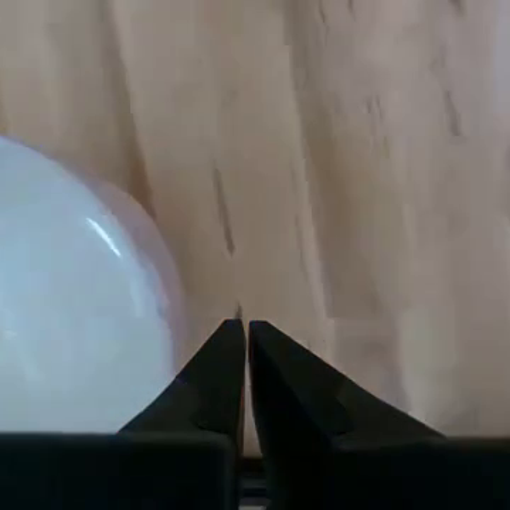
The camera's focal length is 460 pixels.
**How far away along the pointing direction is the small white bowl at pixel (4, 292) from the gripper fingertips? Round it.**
~0.14 m

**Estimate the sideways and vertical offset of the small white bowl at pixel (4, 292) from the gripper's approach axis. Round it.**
left 0.12 m, down 0.05 m

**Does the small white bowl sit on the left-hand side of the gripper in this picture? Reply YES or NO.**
YES

